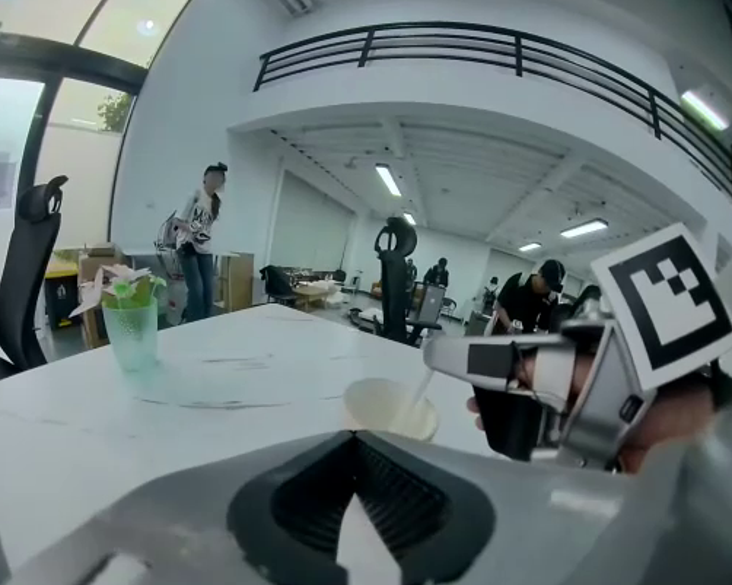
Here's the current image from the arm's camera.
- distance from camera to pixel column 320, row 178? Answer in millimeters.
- About 4098 mm
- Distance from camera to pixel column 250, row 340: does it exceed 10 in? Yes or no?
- Yes
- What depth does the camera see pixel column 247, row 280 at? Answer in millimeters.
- About 3006 mm
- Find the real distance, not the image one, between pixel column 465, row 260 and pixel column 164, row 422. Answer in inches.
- About 223.4 in
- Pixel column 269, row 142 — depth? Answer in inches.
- About 111.6 in
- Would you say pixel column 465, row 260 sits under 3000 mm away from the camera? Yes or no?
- No
